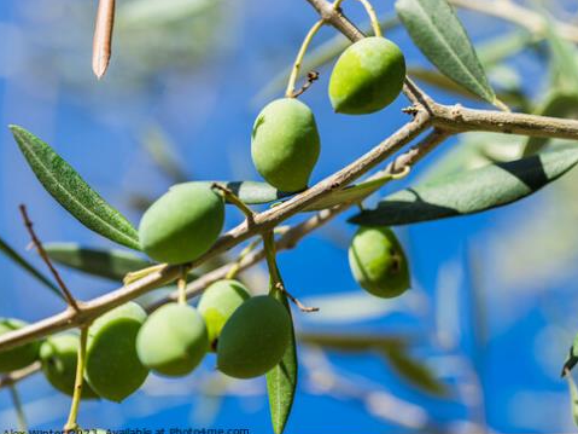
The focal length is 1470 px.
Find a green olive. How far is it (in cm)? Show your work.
Location: (115, 353)
Edges: (110, 399), (121, 306)
Size in the image = sqrt((121 - 110)**2 + (399 - 306)**2) = 94 px
Real size ~ 2.0 cm
Depth = focal length * real size / size in the image = 1470 * 2.0 / 94 = 31.3 cm
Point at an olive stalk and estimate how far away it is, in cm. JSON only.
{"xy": [77, 385], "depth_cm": 31.6}
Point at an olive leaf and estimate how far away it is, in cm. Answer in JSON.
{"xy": [474, 187], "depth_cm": 36.0}
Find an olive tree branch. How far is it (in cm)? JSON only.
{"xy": [286, 207], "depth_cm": 31.3}
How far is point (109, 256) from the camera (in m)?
0.401
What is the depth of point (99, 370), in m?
0.315
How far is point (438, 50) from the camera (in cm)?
38.1
